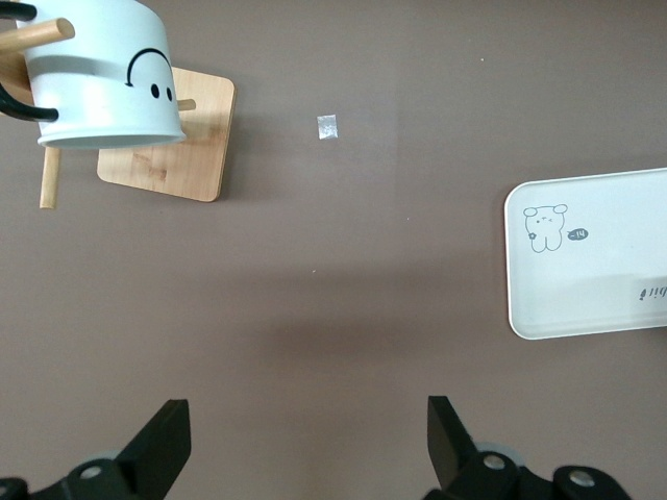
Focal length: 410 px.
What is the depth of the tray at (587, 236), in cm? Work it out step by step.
Actual size ≈ 21.8 cm
Edge pixels: (585, 177), (591, 332)
Apparent size = √((591 - 585)² + (332 - 177)²) = 155 px
Depth = focal length × actual size / apparent size = 410 × 21.8 / 155 = 57.7 cm
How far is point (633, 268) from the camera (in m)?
0.556
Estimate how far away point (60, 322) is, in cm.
56.7
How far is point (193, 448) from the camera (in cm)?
59.4
